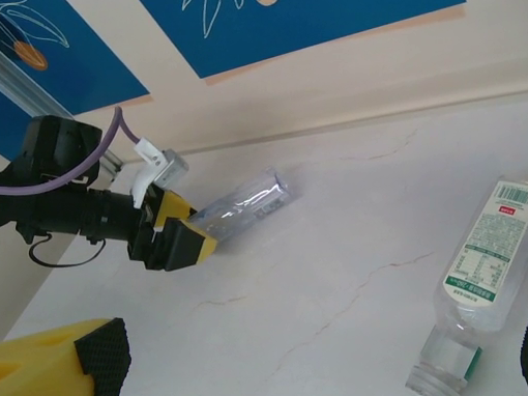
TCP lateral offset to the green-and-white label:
Right by 0.136 metres.
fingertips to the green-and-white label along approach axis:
0.199 metres.
